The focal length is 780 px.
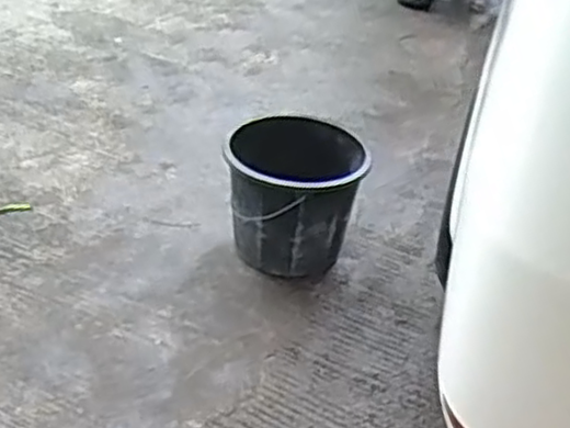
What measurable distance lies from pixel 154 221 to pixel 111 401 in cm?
47.2

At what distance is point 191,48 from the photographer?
2274 mm

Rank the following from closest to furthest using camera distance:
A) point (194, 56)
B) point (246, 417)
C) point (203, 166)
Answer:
1. point (246, 417)
2. point (203, 166)
3. point (194, 56)

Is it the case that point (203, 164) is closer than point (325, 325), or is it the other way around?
point (325, 325)

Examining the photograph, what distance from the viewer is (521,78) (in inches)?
22.11

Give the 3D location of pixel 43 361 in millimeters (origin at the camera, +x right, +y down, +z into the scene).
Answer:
(-392, 240, 1256)

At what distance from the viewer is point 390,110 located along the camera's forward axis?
6.690 feet

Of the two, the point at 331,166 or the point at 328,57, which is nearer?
the point at 331,166

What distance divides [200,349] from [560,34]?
0.922 m

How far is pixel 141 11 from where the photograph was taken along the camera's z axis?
2479 mm

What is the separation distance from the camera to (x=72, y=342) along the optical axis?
1.293m

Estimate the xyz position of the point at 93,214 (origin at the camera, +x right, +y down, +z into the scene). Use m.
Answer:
(-0.388, 0.002, 1.586)

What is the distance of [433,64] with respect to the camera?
2318mm

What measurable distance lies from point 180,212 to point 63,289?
0.311 m

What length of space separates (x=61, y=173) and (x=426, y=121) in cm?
90.0

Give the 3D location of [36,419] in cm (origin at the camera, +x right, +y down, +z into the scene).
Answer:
(-37.2, 30.8, 115.4)

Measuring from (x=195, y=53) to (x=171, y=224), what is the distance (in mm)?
830

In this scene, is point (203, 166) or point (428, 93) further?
point (428, 93)

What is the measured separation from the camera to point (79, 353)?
127.2 cm

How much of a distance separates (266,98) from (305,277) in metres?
0.747

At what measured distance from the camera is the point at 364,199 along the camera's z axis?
68.69 inches

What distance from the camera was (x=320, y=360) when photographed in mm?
1308

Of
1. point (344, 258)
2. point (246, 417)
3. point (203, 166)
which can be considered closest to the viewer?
point (246, 417)
